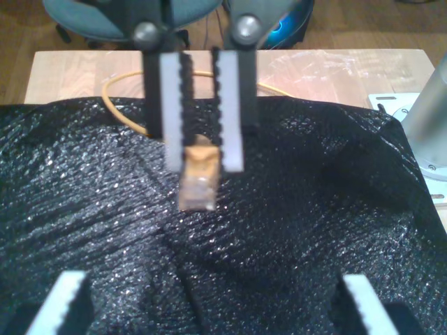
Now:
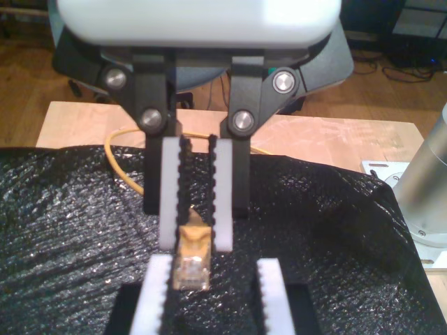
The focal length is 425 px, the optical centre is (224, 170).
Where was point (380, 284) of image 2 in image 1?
[389, 225]
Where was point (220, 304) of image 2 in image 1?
[226, 256]
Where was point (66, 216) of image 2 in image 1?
[60, 176]
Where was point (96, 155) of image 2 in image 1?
[85, 109]
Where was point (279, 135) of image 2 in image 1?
[279, 72]
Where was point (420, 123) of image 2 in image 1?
[430, 49]
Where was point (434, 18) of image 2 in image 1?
out of view
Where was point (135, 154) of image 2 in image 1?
[127, 105]
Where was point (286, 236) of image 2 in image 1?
[291, 182]
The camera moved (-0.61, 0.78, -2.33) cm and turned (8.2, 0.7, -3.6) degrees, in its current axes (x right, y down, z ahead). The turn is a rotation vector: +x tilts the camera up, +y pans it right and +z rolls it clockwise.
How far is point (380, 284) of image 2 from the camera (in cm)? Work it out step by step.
Match in image 1: (389, 225)
Lens distortion: small
Without the rotation = (389, 225) rotated by (-8.2, -0.7, 3.6) degrees = (382, 299)
Shift in y = 299 − 284 = 15 px
Pixels from centre = 299 − 170 = 129 px
Depth = (focal length × move down − pixels from centre × move ahead) ÷ shift = (425 × 0.78 − 129 × (-2.33)) ÷ 15 = (331.5 − (-300.57)) ÷ 15 = 632.07 ÷ 15 = 42.1 cm
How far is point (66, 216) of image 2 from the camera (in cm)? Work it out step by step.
Match in image 1: (60, 176)
Lens distortion: small
Without the rotation = (60, 176) rotated by (-8.2, -0.7, 3.6) degrees = (50, 227)
Shift in x = 50 − 66 = -16 px
Pixels from centre = 50 − 224 = -174 px
Depth = (focal length × move right − pixels from centre × move ahead) ÷ shift = (425 × (-0.61) − (-174) × (-2.33)) ÷ (-16) = (-259.25 − 405.42) ÷ (-16) = -664.67 ÷ (-16) = 41.5 cm
